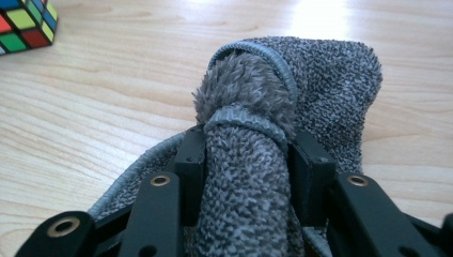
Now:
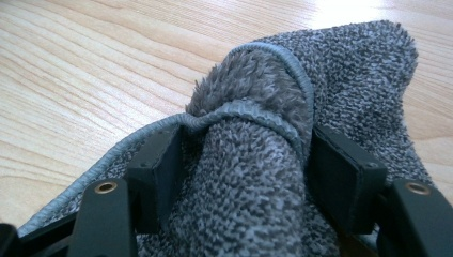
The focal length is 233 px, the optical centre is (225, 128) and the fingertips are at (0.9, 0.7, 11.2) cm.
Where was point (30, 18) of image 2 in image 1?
[22, 92]
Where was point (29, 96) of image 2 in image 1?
[27, 160]
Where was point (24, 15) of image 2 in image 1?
[17, 90]
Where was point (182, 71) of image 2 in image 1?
[153, 118]
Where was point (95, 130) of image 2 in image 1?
[85, 179]
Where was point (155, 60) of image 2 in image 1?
[130, 112]
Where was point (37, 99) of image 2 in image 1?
[35, 160]
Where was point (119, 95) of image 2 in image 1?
[102, 147]
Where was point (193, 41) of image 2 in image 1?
[161, 91]
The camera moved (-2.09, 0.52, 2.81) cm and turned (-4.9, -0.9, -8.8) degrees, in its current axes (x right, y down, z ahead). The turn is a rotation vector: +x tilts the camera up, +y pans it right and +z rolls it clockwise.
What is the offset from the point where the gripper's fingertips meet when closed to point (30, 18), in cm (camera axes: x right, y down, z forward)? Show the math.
Match in image 1: (22, 92)
Lens distortion: small
Corrected for the turn = (22, 92) rotated by (4.9, 0.9, 8.8) degrees = (33, 41)
Disparity in y = 41 - 18 = 23 px
Pixels from centre = 41 - 128 = -87 px
Depth = (focal length * move down - pixels from centre * move ahead) / disparity = (233 * 0.52 - (-87) * 2.81) / 23 = (121.16 - (-244.47)) / 23 = 365.63 / 23 = 15.9 cm
Right of the camera ≈ -13.5 cm
Down from the camera ≈ -7.5 cm
From the fingertips = (right, down, depth) - fingertips = (-13.5, -7.5, 15.9) - (0.9, 0.7, 11.2) = (-14.4, -8.2, 4.7) cm
Between the fingers? no
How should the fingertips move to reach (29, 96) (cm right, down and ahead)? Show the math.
Match in image 1: (27, 160)
Lens distortion: small
Corrected for the turn = (27, 160) rotated by (4.9, 0.9, 8.8) degrees = (33, 110)
Disparity in y = 110 - 96 = 14 px
Pixels from centre = 110 - 128 = -18 px
Depth = (focal length * move down - pixels from centre * move ahead) / disparity = (233 * 0.52 - (-18) * 2.81) / 14 = (121.16 - (-50.58)) / 14 = 171.74 / 14 = 12.3 cm
Right of the camera ≈ -10.5 cm
Down from the camera ≈ -1.7 cm
From the fingertips = (right, down, depth) - fingertips = (-10.5, -1.7, 12.3) - (0.9, 0.7, 11.2) = (-11.4, -2.4, 1.1) cm
Between the fingers? no
